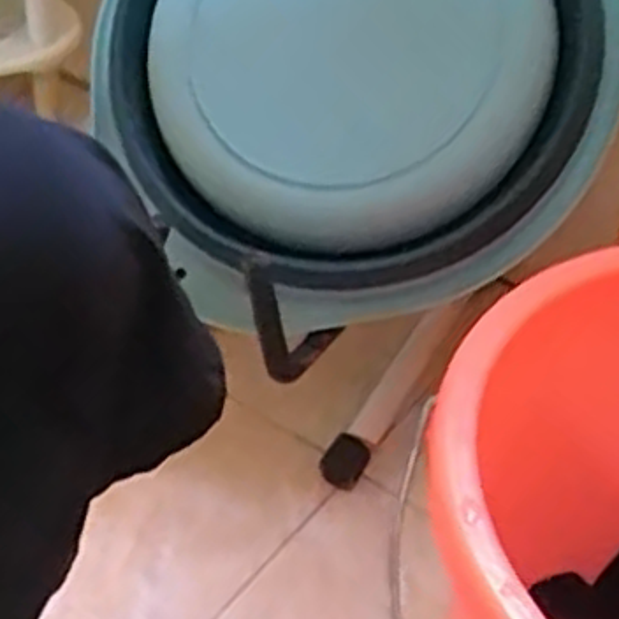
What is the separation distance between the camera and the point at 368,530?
79.4cm

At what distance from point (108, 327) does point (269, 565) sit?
1.357 feet

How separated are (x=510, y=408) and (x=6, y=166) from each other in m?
0.35

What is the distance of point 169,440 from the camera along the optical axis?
45.6 cm

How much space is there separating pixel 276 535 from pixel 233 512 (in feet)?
0.12

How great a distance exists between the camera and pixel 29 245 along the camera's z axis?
1.230 ft

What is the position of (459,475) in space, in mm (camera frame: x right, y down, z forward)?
(61, 68, 452)

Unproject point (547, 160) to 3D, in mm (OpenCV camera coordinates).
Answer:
(158, -99, 756)

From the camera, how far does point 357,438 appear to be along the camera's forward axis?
0.84 m

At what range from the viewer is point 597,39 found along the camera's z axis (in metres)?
0.72

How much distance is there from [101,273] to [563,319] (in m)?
0.29

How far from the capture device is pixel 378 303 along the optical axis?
0.76m

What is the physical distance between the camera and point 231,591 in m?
0.76

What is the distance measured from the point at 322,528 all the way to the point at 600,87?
1.163 feet

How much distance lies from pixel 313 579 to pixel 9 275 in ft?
1.45

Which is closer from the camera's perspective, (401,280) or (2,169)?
(2,169)

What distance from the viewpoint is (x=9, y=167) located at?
14.69 inches

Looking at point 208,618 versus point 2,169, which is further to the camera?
point 208,618

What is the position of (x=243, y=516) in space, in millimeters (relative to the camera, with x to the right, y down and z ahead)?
(-49, 153, 806)

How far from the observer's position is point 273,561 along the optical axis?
77.6 centimetres
